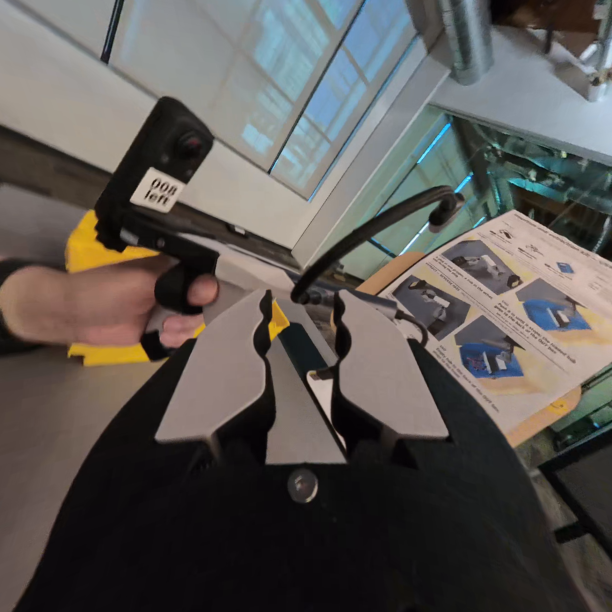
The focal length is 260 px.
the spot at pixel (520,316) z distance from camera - 40 centimeters
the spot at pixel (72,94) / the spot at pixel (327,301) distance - 282 centimeters
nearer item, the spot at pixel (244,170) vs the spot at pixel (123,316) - The spot at pixel (123,316)
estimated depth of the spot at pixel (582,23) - 211 centimeters
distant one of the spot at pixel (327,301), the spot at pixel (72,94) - The spot at pixel (72,94)
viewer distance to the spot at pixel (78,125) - 195 centimeters
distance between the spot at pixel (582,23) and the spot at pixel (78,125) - 411 centimeters
